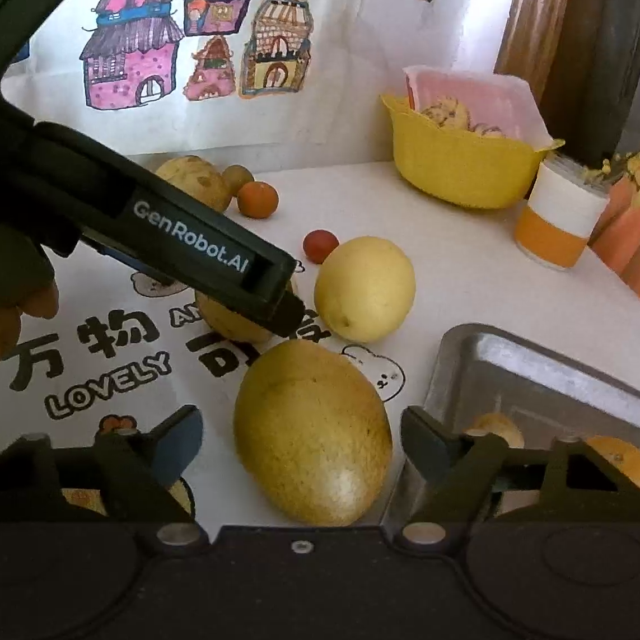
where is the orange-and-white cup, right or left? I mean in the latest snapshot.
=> right
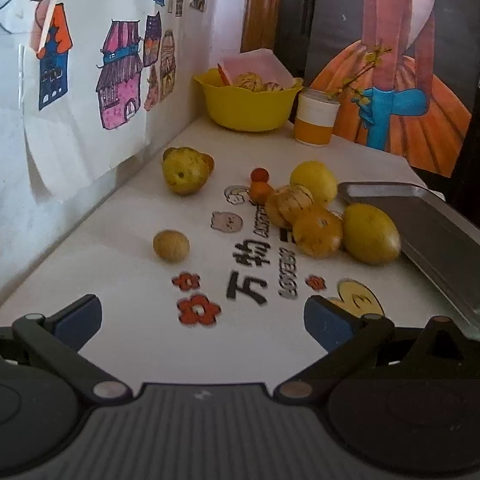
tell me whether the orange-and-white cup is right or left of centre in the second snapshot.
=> right
